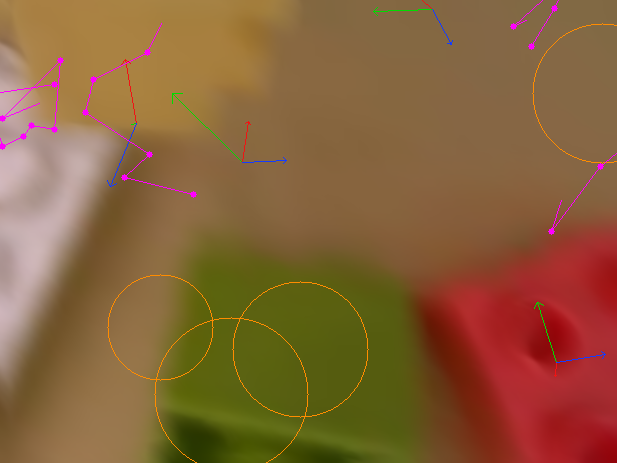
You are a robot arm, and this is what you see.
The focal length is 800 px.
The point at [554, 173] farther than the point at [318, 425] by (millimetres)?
The additional distance from the camera to the point at [554, 173], beyond the point at [318, 425], is 35 millimeters.
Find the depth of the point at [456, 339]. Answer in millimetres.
In this image, the depth of the point at [456, 339] is roughly 114 millimeters.
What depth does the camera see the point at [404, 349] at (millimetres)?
Measured from the camera, the point at [404, 349] is 109 millimeters away.
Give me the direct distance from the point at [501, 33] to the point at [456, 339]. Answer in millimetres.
In the real scene, the point at [501, 33] and the point at [456, 339] are separated by 52 millimeters, point to point.
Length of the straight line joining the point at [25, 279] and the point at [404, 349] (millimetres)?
Measured in 3D, the distance from the point at [25, 279] to the point at [404, 349] is 52 millimeters.
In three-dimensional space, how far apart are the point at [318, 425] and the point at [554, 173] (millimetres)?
The point at [554, 173] lies at a distance from the point at [318, 425] of about 60 millimeters.
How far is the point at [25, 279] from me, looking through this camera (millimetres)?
By my estimate, the point at [25, 279] is 108 millimeters from the camera.
